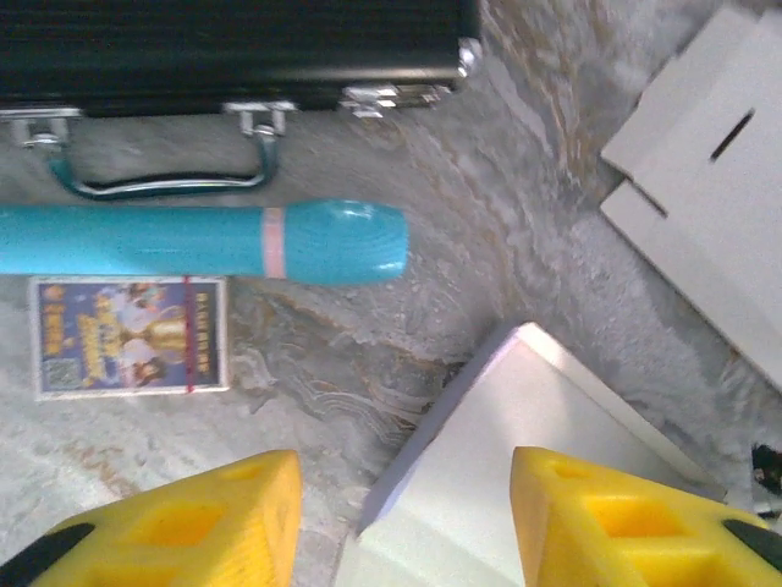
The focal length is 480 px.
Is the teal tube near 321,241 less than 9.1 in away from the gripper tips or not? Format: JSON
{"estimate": true}

